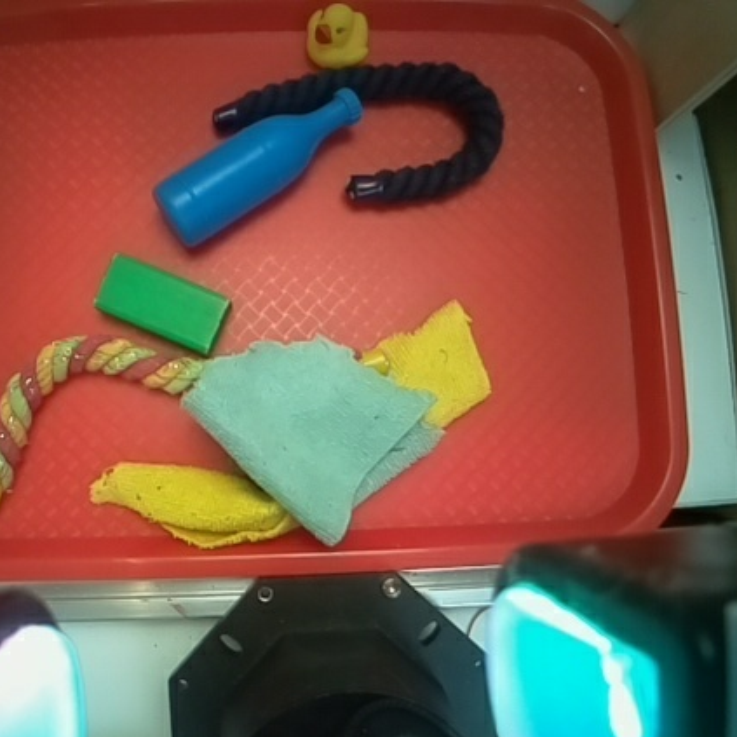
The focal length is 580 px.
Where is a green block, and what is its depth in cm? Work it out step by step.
Pixel: (162, 302)
Edges: (150, 333), (174, 276)
Size in the image = √((174 − 150)² + (333 − 276)²) = 62 px
Real size ≈ 3.1 cm
Distance from the camera = focal length × real size ÷ size in the image = 580 × 3.1 ÷ 62 = 29.0 cm
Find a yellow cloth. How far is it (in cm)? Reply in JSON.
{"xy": [196, 500], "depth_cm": 27.4}
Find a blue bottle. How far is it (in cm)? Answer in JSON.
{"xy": [250, 164], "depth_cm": 27.4}
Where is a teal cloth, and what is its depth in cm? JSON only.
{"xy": [307, 429], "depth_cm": 26.0}
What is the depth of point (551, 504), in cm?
29.1
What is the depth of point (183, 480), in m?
0.278
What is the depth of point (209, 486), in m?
0.276
